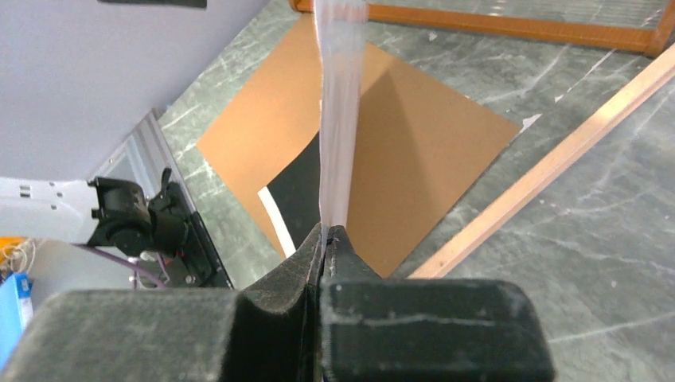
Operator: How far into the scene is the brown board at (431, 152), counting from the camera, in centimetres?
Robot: Roughly 41.5 centimetres.
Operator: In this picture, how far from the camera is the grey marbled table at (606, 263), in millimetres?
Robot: That's 313 millimetres.
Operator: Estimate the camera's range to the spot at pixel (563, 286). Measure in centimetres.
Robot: Its depth is about 32.1 centimetres.
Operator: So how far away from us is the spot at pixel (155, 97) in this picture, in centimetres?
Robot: About 67.6 centimetres from the camera.
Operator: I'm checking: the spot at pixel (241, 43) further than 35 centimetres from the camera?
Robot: yes
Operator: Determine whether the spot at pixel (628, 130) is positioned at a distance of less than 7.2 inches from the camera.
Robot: no
